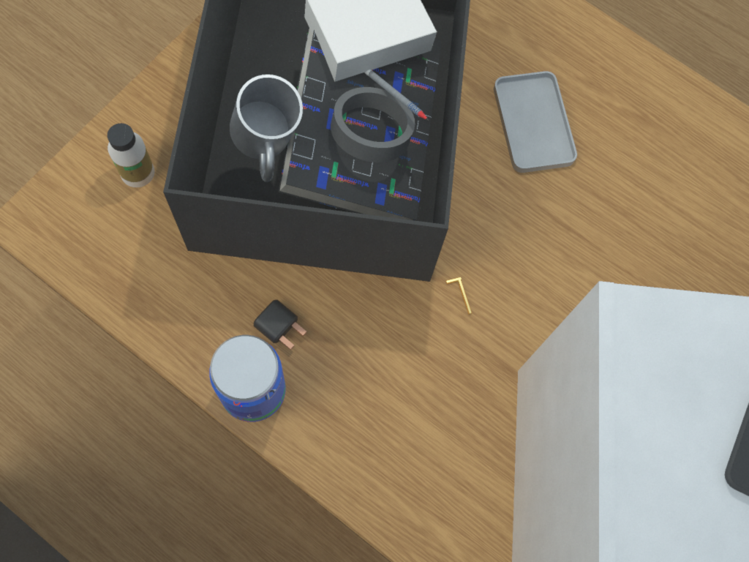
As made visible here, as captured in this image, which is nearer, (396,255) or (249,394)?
(249,394)

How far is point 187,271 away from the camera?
1.056 m

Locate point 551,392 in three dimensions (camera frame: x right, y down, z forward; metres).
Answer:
(0.175, 0.110, 0.856)

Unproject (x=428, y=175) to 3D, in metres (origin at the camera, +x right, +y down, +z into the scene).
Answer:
(0.070, -0.135, 1.112)

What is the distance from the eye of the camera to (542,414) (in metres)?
0.888

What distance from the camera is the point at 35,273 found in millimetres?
1047

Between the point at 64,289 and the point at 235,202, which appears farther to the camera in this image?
the point at 64,289

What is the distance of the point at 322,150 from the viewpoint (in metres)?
0.993

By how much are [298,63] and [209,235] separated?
0.965 ft

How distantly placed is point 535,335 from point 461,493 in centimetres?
21.1

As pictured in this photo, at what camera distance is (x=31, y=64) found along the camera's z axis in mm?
1859

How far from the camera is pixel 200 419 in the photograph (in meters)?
1.630

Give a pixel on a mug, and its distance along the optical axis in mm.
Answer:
[266,117], 1006 mm

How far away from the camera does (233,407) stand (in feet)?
3.021

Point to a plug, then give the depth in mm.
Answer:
(277, 323), 1020 mm

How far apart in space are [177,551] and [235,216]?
84.7 cm

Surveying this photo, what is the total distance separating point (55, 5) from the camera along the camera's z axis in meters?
1.910

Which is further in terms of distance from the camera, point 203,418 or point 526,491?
point 203,418

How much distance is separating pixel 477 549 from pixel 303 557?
67.0 centimetres
